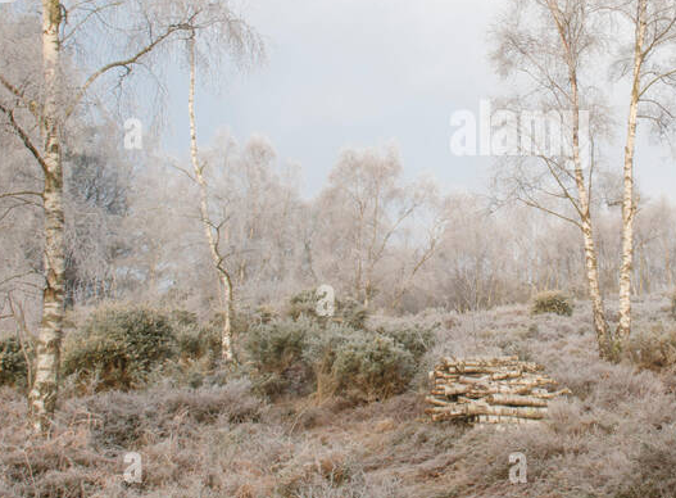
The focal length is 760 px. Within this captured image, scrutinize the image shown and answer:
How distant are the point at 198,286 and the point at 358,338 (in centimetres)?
1897

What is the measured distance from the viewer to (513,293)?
48229 millimetres

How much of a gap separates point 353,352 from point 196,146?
7121 mm

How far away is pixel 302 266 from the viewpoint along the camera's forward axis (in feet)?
159

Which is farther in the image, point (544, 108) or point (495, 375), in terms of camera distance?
point (544, 108)

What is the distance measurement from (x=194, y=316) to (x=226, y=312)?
4.23 m

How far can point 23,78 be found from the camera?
10.7 meters

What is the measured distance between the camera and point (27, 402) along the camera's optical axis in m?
11.7

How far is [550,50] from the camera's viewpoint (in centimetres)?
1452

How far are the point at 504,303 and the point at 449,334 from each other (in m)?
25.9

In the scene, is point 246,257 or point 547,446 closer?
point 547,446

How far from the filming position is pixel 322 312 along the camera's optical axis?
1904cm

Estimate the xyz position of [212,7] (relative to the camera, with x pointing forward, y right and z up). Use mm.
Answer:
(10626, -1579, 3255)

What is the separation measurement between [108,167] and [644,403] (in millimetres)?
28741

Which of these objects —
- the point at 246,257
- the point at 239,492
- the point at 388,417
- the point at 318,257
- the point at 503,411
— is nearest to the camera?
the point at 239,492

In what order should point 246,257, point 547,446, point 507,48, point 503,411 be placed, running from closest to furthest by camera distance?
point 547,446, point 503,411, point 507,48, point 246,257

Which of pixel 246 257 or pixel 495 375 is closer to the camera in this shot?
pixel 495 375

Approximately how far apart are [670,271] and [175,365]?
37439 millimetres

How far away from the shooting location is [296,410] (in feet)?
46.4

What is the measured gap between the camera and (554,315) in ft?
74.1

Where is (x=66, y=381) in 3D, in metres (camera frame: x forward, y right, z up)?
(14.28, -4.28, -2.15)

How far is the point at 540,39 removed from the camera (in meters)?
14.6

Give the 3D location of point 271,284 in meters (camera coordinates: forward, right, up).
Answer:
(37.58, -2.75, -1.56)
